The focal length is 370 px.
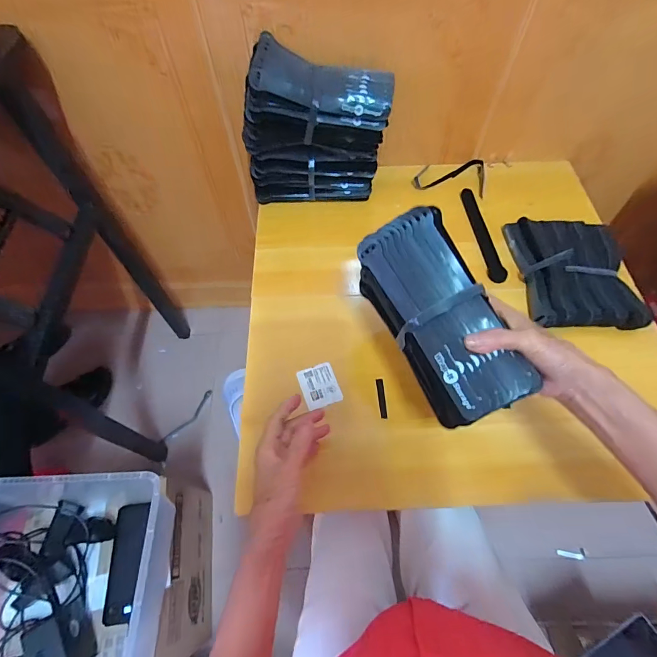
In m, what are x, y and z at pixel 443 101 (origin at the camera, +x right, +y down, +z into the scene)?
(0.188, -0.371, 0.604)

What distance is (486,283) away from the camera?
1.927 ft

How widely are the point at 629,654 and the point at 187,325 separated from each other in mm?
1197

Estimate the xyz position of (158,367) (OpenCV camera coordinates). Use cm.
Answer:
(-49.3, 11.4, 107.3)

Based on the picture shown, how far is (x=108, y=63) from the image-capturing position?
0.564 m

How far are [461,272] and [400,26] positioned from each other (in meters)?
0.398

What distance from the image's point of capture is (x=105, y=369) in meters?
0.997

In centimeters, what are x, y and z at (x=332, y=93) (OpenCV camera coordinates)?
(0.6, -33.5, 52.6)

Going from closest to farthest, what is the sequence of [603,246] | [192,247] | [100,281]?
[603,246] → [192,247] → [100,281]

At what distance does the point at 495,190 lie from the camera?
2.220ft

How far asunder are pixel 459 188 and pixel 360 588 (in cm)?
65.2

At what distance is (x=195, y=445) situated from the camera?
3.128 ft

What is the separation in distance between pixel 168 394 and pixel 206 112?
0.762 meters

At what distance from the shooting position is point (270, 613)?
0.327 m

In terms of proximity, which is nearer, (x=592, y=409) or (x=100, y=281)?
(x=592, y=409)

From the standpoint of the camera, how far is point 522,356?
33.6 cm

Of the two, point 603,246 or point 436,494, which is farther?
point 603,246

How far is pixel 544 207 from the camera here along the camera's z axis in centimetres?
65.3

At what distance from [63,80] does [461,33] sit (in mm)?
606

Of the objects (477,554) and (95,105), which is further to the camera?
(95,105)

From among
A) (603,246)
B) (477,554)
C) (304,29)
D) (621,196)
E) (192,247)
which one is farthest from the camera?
(192,247)

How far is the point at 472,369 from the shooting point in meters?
0.339

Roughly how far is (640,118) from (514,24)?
0.366 meters
